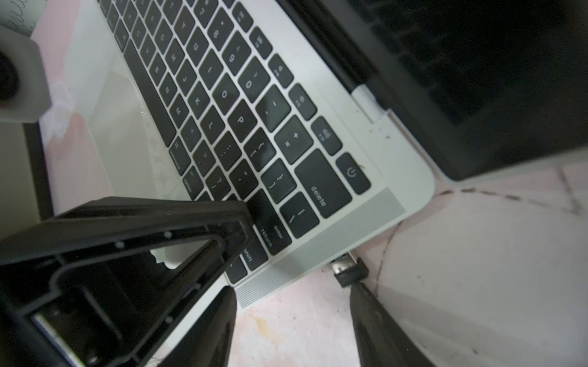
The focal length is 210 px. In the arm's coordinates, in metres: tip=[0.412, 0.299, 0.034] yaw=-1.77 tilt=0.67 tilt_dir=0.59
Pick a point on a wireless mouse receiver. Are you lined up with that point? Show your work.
Wireless mouse receiver: at (350, 268)
Where the gripper would land if it went straight down: (308, 279)
Offset right in the image: about 0.024 m
Offset up in the image: about 0.013 m
Image right, in the arm's axes = (cos(yaw), sin(yaw)) = (cos(-1.77), sin(-1.77)) = (-0.198, -0.980)
Image up, in the arm's axes = (-sin(yaw), cos(yaw)) = (0.980, -0.198)
Move = offset right * image right + offset up * image up = 0.024 * (-0.198, -0.980) + 0.013 * (0.980, -0.198) = (0.008, -0.026) m
Goal = tip + move = (0.412, 0.299) + (0.008, -0.026) = (0.420, 0.273) m
Distance to move = sqrt(0.008^2 + (-0.026)^2) = 0.027 m
Lined up (within 0.02 m)? 0.027 >= 0.02, so no
